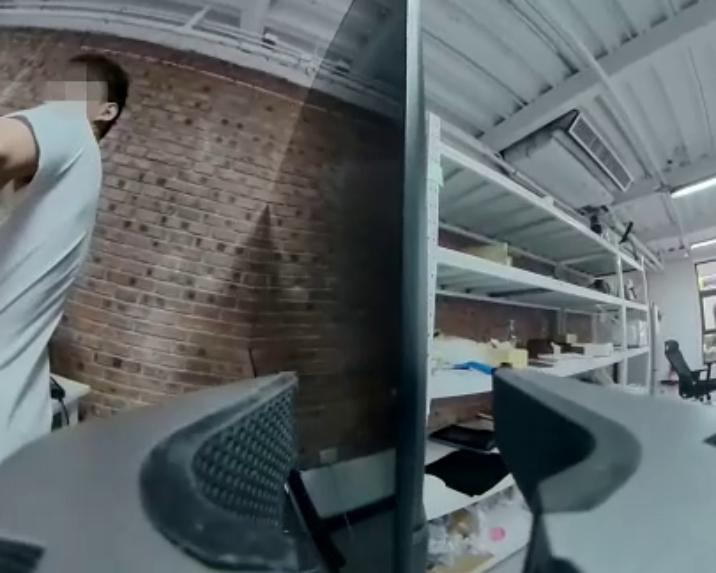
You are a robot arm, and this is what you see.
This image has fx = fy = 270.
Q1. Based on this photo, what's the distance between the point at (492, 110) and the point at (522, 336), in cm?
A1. about 187.1 centimetres

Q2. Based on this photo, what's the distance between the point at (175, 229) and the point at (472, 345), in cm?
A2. about 144.7 centimetres

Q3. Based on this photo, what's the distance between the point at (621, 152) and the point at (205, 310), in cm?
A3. about 354.7 centimetres

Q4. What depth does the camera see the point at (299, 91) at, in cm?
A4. about 138.3 centimetres

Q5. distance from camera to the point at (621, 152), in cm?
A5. about 164.1 centimetres

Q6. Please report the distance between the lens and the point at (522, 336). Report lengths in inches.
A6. about 74.5 inches

